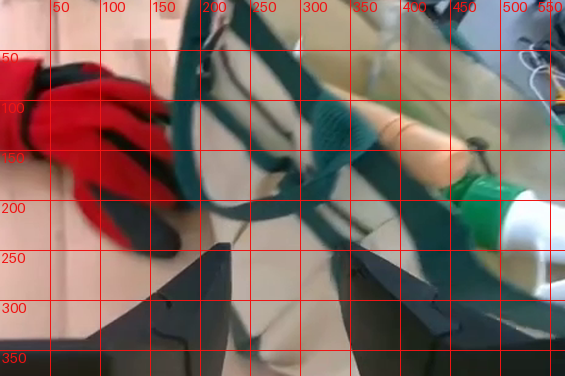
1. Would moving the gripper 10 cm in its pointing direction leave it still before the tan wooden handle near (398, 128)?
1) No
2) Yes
1) No
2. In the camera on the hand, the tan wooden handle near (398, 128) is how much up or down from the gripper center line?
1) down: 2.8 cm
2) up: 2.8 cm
2) up: 2.8 cm
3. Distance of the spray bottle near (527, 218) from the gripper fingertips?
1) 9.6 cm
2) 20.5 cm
1) 9.6 cm
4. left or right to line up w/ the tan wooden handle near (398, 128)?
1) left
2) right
2) right
